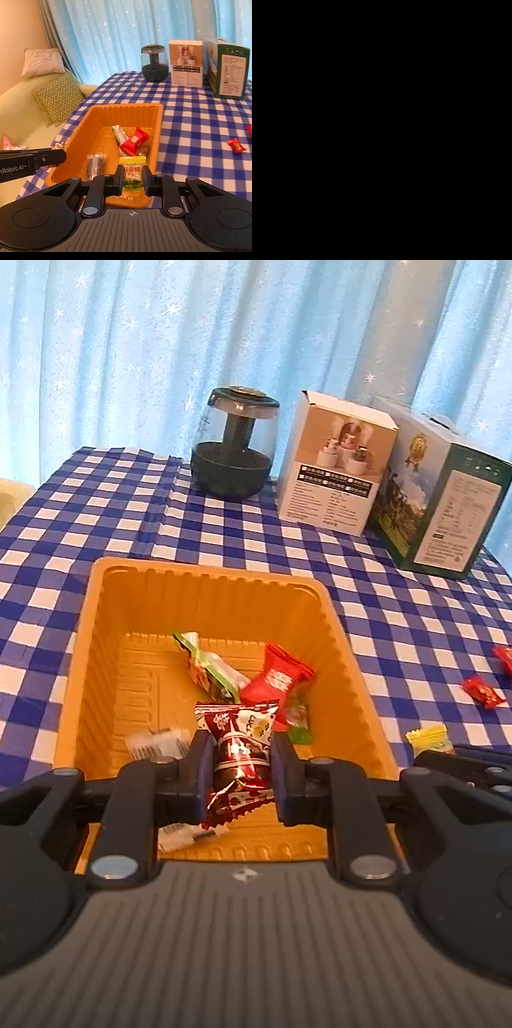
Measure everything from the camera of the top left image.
Is it the surface at (102, 53) or the checked bench at (200, 123) that's farther from the camera? Return JSON. -> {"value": "surface at (102, 53)"}
Is it the surface at (151, 63) or the surface at (101, 75) that's farther from the camera? Return JSON. -> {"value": "surface at (101, 75)"}
Is it the surface at (92, 43) or the surface at (245, 112) that's farther from the camera? Return JSON. -> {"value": "surface at (92, 43)"}
Is it the surface at (34, 93) or the surface at (139, 91) that's farther from the camera? Return JSON. -> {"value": "surface at (34, 93)"}
From the checked bench at (200, 123), how far is the surface at (102, 53) in centimetres? Return JSON. -> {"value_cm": 101.8}
